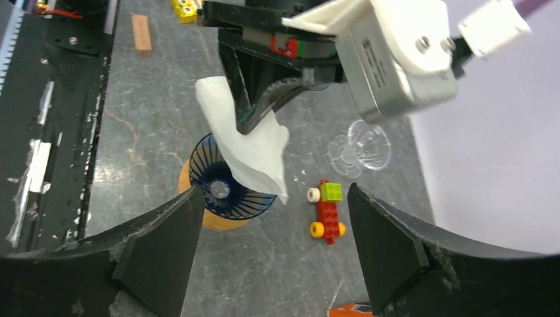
How much more distant than the filter located at (249, 146) is point (341, 213)? Give it in centimetres. A rough figure will do. By about 32 cm.
How much more distant than point (373, 95) is point (107, 142)? Give it in centimetres. A rough figure will do. By about 31 cm.
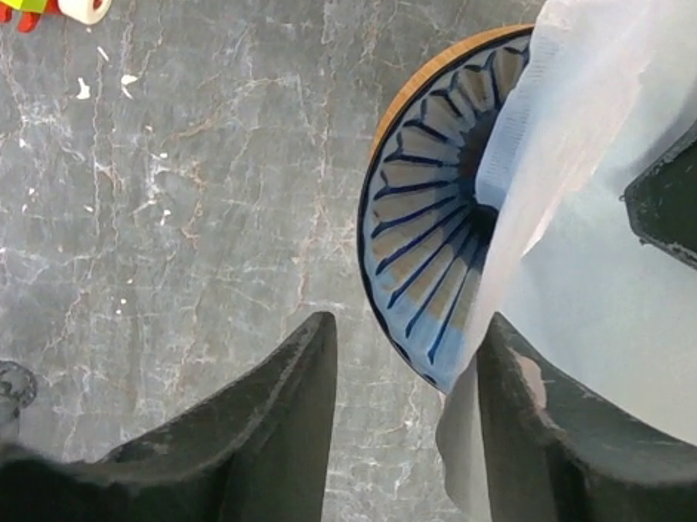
How much more distant than point (662, 225) is the worktop located at (144, 179)? Give it in centimetres. A rough figure will do. By about 22 cm.
How much more distant than point (209, 414) is the filter located at (605, 224)? Give it in centimetres. A rough figure will do. By about 6 cm.
